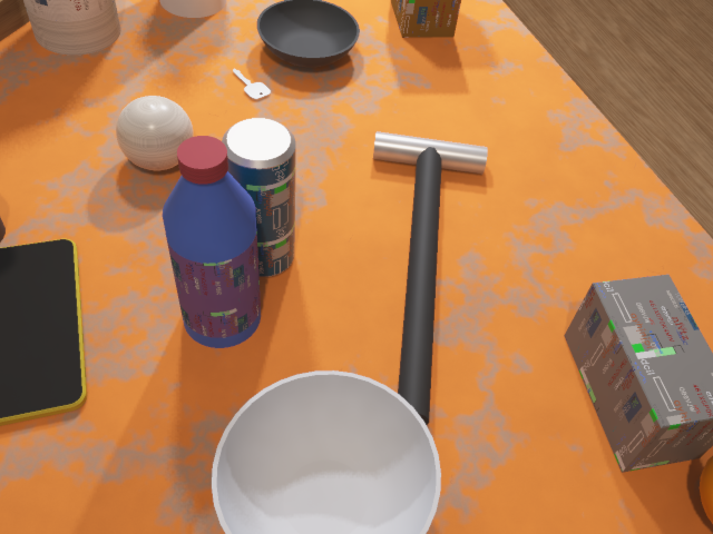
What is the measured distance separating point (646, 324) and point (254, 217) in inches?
11.58

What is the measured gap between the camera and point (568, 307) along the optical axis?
62.3cm

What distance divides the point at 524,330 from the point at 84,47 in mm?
541

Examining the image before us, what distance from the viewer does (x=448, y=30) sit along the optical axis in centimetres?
85.5

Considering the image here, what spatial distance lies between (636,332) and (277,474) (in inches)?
10.88

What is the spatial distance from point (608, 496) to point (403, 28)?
0.567 m

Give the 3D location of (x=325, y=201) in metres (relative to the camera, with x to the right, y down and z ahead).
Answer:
(-0.028, -0.061, 0.680)

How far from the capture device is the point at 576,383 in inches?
22.69

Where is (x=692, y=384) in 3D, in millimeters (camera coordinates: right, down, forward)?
(235, 82, 494)

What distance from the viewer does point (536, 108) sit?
793 millimetres

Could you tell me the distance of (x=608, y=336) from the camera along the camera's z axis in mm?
529

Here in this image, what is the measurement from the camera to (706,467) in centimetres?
49.8

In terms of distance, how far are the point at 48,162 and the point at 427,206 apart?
0.349 metres

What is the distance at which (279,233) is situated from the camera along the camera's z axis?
1.896 feet

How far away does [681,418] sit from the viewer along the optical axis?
477 millimetres

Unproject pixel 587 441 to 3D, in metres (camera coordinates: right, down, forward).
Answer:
(0.176, 0.133, 0.545)

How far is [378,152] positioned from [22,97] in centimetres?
35.5

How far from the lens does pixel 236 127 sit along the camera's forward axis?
536 mm
